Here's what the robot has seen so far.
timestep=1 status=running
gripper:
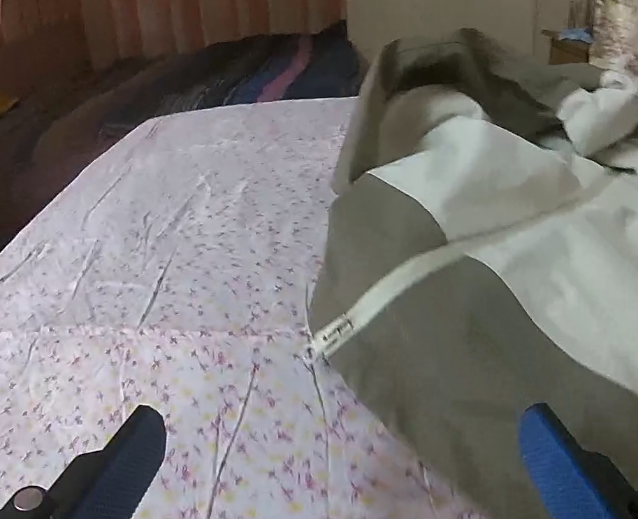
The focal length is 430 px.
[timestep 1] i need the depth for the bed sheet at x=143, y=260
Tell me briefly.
That's 11.7 in.
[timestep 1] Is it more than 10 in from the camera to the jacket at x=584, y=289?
no
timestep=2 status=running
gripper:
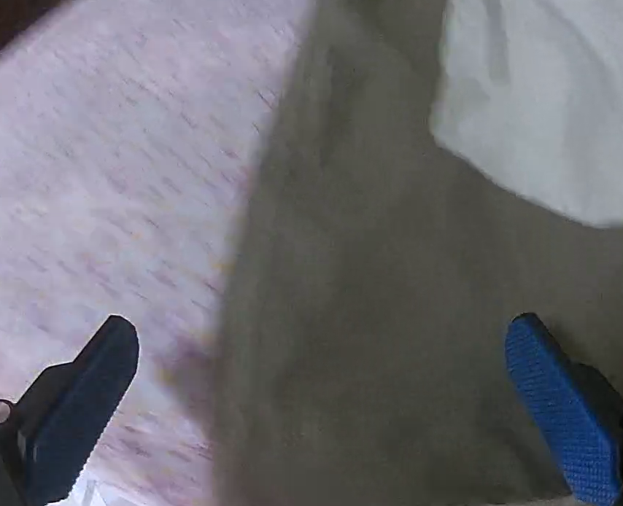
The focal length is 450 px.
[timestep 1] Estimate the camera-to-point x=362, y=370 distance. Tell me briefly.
7.2 in from the camera.
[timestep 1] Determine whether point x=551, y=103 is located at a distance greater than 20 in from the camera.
no
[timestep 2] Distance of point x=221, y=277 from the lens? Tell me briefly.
About 5.8 in.
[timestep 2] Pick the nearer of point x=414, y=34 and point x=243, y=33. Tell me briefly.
The nearer one is point x=414, y=34.
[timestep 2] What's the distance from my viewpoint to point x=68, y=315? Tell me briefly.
The depth is 5.5 in.
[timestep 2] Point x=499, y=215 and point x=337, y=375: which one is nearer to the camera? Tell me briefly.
Should be point x=337, y=375.
